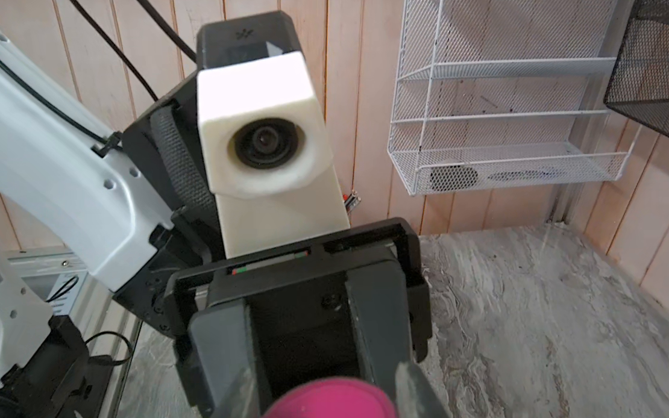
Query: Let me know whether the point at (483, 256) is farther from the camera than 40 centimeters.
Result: yep
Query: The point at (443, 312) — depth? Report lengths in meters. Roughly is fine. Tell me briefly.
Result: Measured from the camera, the point at (443, 312) is 0.58 meters away.
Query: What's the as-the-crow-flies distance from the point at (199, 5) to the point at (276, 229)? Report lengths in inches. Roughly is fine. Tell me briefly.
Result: The Euclidean distance from the point at (199, 5) to the point at (276, 229) measures 19 inches.
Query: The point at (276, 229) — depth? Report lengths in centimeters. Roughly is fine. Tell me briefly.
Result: The point at (276, 229) has a depth from the camera of 17 centimeters.
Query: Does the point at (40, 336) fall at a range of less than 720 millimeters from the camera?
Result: yep
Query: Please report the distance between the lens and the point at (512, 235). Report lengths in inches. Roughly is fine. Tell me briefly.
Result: The camera is separated from the point at (512, 235) by 28 inches.
